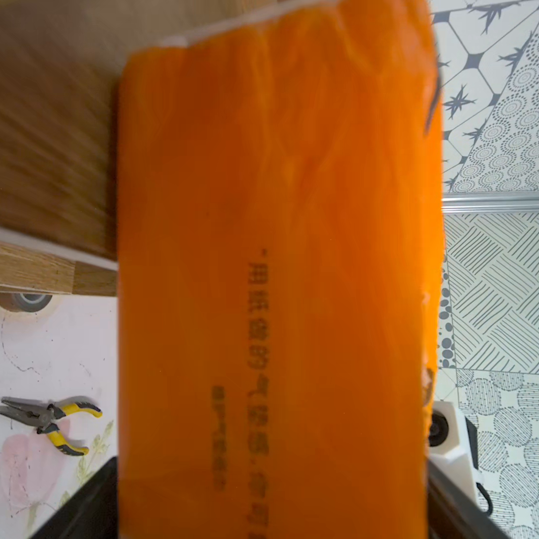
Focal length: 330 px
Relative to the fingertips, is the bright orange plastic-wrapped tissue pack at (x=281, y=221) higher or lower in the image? higher
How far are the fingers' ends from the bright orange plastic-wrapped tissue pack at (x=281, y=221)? 70 mm
